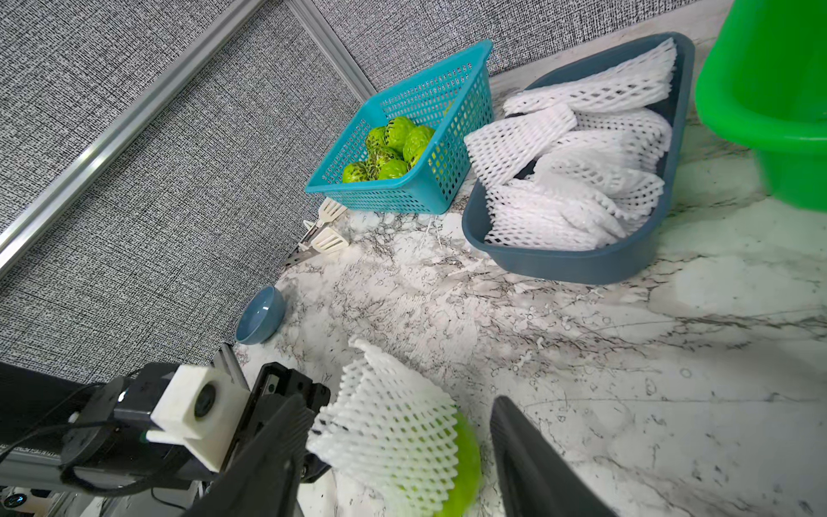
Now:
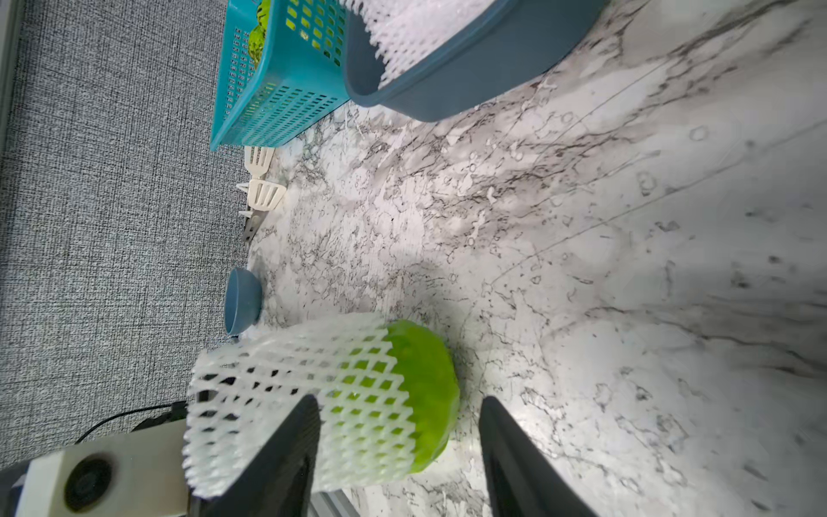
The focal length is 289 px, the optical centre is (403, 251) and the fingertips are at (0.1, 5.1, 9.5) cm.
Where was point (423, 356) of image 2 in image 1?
[466, 439]
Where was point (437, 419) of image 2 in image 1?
[467, 491]
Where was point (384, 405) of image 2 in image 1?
[443, 458]
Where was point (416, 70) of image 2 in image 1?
[525, 252]
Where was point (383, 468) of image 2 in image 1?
[420, 501]
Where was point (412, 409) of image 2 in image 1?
[457, 472]
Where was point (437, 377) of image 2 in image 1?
[473, 460]
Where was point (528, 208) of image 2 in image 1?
[566, 365]
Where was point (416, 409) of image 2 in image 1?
[458, 474]
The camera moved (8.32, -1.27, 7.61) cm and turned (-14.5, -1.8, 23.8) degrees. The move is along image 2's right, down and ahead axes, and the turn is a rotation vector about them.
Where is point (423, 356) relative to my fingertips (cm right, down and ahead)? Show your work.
Match in image 1: (466, 439)
Lens distortion: small
Corrected for the turn = (466, 439) rotated by (14.5, 1.8, -23.8) degrees = (518, 314)
Parallax in x = 518 − 423 = 95 px
Pixels from centre = 518 − 403 = 115 px
Depth = (focal length × move right − pixels from centre × move ahead) ÷ parallax = (289 × 8.32 − 115 × 7.61) ÷ 95 = (2404.48 − 875.15) ÷ 95 = 1529.33 ÷ 95 = 16.1 cm
Right of the camera ≈ 1.1 cm
Down from the camera ≈ 5.4 cm
Offset = (right, down, depth) − fingertips = (1.1, 5.4, 16.1) − (0.1, 5.1, 9.5) = (1.0, 0.3, 6.6) cm
Would the fingertips close on that exact spot? no
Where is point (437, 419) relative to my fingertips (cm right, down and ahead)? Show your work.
Match in image 1: (467, 491)
Lens distortion: small
Corrected for the turn = (467, 491) rotated by (14.5, 1.8, -23.8) degrees = (533, 351)
Parallax in x = 533 − 437 = 96 px
Pixels from centre = 533 − 403 = 130 px
Depth = (focal length × move right − pixels from centre × move ahead) ÷ parallax = (289 × 8.32 − 130 × 7.61) ÷ 96 = (2404.48 − 989.3) ÷ 96 = 1415.18 ÷ 96 = 14.7 cm
Right of the camera ≈ 1.8 cm
Down from the camera ≈ 8.0 cm
Offset = (right, down, depth) − fingertips = (1.8, 8.0, 14.7) − (0.1, 5.1, 9.5) = (1.7, 2.9, 5.2) cm
Would the fingertips close on that exact spot? no
